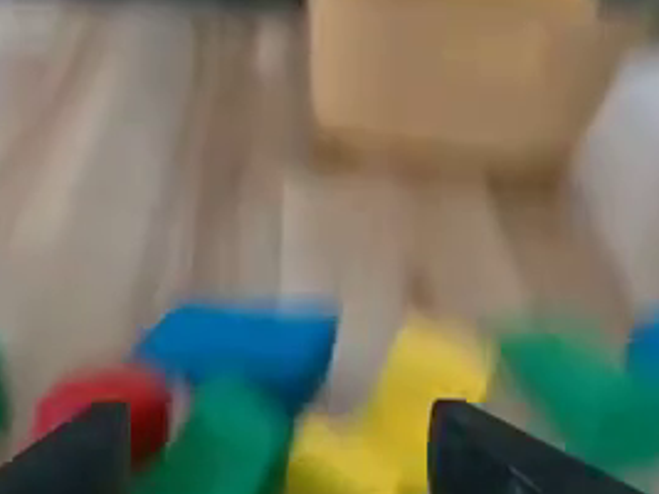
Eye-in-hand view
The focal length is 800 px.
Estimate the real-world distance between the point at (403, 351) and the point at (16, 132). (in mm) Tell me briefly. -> It comes to 226 mm.
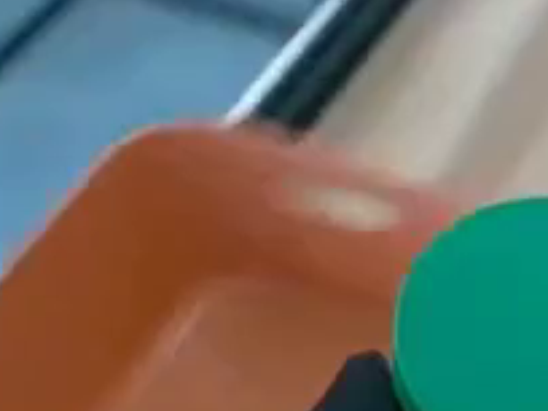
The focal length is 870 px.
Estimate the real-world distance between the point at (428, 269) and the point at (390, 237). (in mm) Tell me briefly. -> It comes to 200 mm.
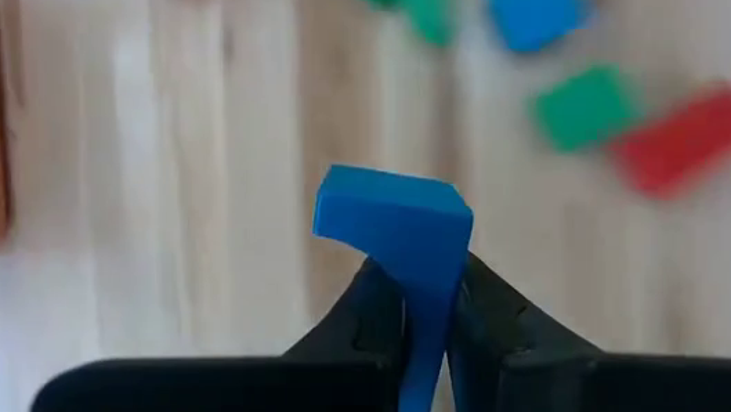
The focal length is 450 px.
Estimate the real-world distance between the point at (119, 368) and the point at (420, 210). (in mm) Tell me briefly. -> It comes to 52 mm.
